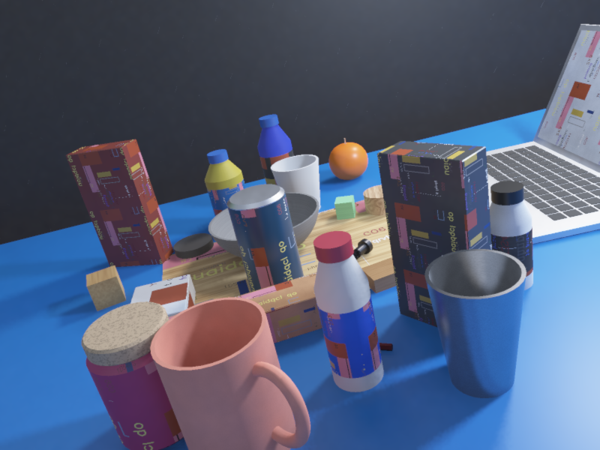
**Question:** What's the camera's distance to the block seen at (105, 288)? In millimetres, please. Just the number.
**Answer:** 654

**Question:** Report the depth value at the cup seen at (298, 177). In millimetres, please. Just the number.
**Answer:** 771

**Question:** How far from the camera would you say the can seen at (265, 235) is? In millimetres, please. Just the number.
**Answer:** 559

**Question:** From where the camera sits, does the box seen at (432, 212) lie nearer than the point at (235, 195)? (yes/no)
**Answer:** yes

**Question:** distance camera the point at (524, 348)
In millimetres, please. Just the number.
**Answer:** 444

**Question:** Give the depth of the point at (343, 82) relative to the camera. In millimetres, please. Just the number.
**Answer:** 1097

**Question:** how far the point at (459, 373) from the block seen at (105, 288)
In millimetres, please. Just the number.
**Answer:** 450

